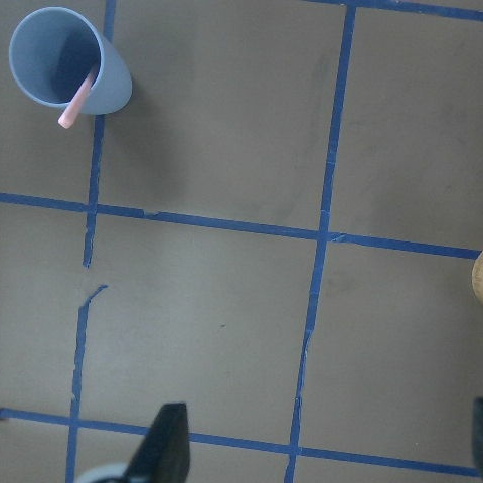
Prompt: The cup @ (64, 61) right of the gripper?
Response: No

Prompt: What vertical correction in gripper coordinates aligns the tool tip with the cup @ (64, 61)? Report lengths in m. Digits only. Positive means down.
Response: -0.196

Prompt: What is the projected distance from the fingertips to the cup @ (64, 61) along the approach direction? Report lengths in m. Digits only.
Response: 0.307

